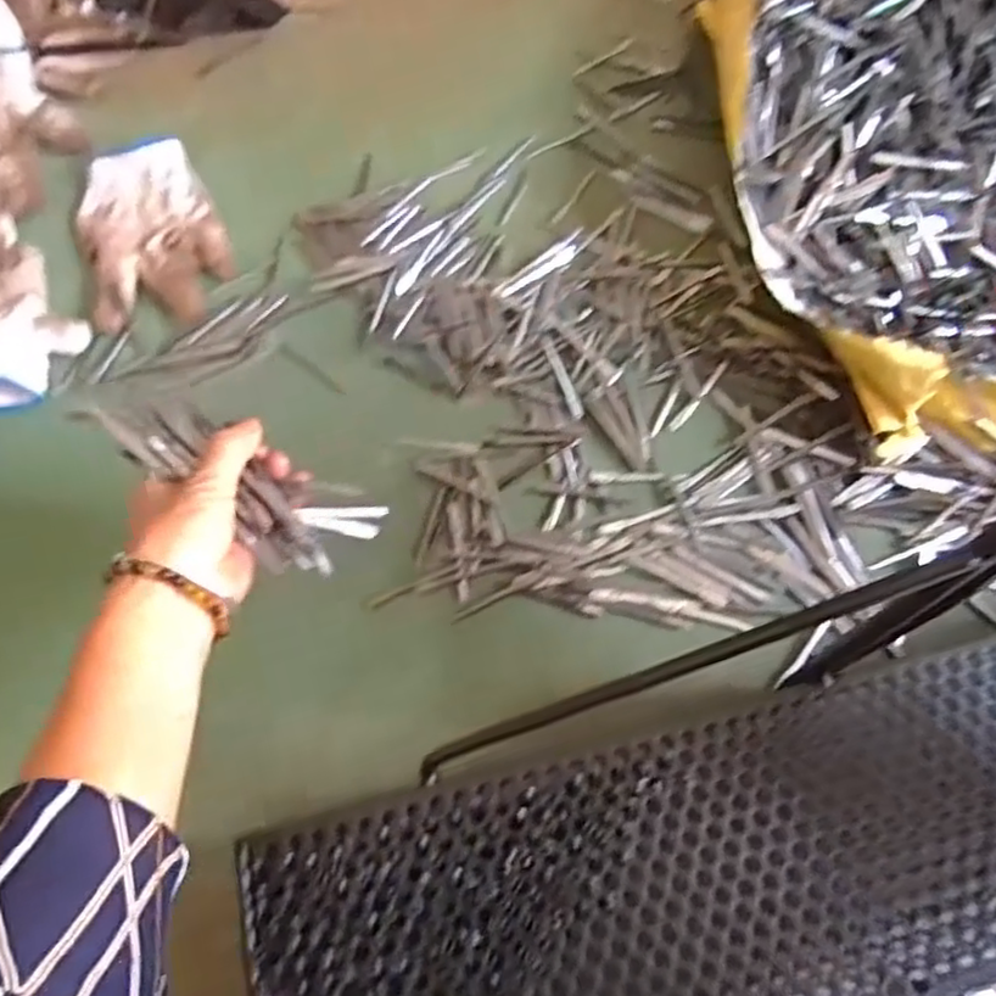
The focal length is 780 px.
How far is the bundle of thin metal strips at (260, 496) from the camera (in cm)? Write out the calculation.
Edges: (88, 403), (357, 540)
True span ≈ 16.5 cm
Apparent span = √((357 − 88)² + (540 − 403)²) = 302 px
Depth = focal length × true span ÷ apparent span = 780 × 16.5 ÷ 302 = 42.6 cm
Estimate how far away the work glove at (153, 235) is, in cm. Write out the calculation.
Edges: (147, 142), (184, 324)
True span ≈ 14.8 cm
Apparent span = √((184 − 147)² + (324 − 142)²) = 186 px
Depth = focal length × true span ÷ apparent span = 780 × 14.8 ÷ 186 = 62.1 cm
